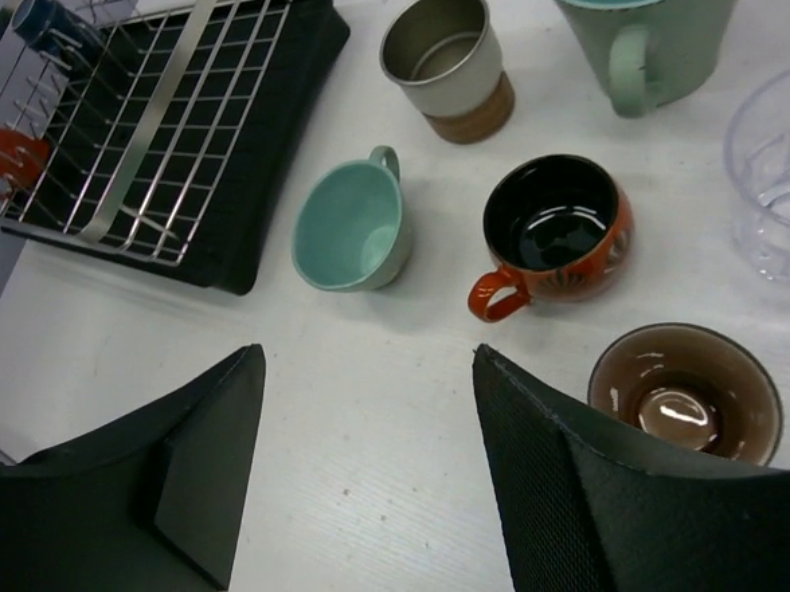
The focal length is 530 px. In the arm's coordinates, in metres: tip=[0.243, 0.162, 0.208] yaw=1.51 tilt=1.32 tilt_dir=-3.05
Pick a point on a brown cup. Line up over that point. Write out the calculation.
Brown cup: pixel (683, 398)
Spot straight below the gripper: (541, 423)
Offset right in the picture ≈ 0.076 m
Offset up in the picture ≈ 0.008 m
Picture right, in the arm's axes = (cos(yaw), sin(yaw)) = (cos(1.51), sin(1.51)) = (0.061, 0.998)
Picture up, in the arm's axes = (-sin(yaw), cos(yaw)) = (-0.998, 0.061)
Move = offset right × picture right + offset up × picture up = 0.076 × (0.061, 0.998) + 0.008 × (-0.998, 0.061) = (-0.003, 0.076) m
Goal = tip + move = (0.243, 0.162) + (-0.003, 0.076) = (0.240, 0.238) m
Distance to move = √((-0.003)² + 0.076²) = 0.076 m
Lined up before moving (within 0.02 m)? 0.076 ≥ 0.02, so no
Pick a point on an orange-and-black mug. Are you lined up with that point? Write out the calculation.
Orange-and-black mug: pixel (555, 230)
Spot straight below the gripper: (541, 423)
Offset right in the picture ≈ 0.026 m
Offset up in the picture ≈ 0.112 m
Picture right, in the arm's axes = (cos(yaw), sin(yaw)) = (cos(1.51), sin(1.51)) = (0.061, 0.998)
Picture up, in the arm's axes = (-sin(yaw), cos(yaw)) = (-0.998, 0.061)
Move = offset right × picture right + offset up × picture up = 0.026 × (0.061, 0.998) + 0.112 × (-0.998, 0.061) = (-0.110, 0.033) m
Goal = tip + move = (0.243, 0.162) + (-0.110, 0.033) = (0.133, 0.195) m
Distance to move = √((-0.110)² + 0.033²) = 0.115 m
Lined up (within 0.02 m)? 0.115 ≥ 0.02, so no
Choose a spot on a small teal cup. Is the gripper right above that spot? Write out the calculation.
Small teal cup: pixel (354, 230)
Spot straight below the gripper: (541, 423)
Offset right in the picture ≈ -0.117 m
Offset up in the picture ≈ 0.148 m
Picture right, in the arm's axes = (cos(yaw), sin(yaw)) = (cos(1.51), sin(1.51)) = (0.061, 0.998)
Picture up, in the arm's axes = (-sin(yaw), cos(yaw)) = (-0.998, 0.061)
Move = offset right × picture right + offset up × picture up = -0.117 × (0.061, 0.998) + 0.148 × (-0.998, 0.061) = (-0.155, -0.108) m
Goal = tip + move = (0.243, 0.162) + (-0.155, -0.108) = (0.088, 0.054) m
Distance to move = √((-0.155)² + (-0.108)²) = 0.189 m
Lined up (within 0.02 m)? 0.189 ≥ 0.02, so no
